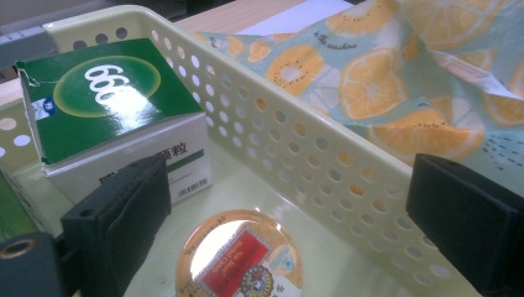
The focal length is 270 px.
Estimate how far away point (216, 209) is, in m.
0.19
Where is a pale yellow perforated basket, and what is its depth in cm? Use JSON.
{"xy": [299, 170], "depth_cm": 17.7}
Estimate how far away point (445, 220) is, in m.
0.08
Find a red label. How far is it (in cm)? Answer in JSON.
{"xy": [245, 254], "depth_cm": 15.2}
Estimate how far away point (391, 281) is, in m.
0.17
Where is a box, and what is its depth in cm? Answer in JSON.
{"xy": [115, 113], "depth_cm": 13.5}
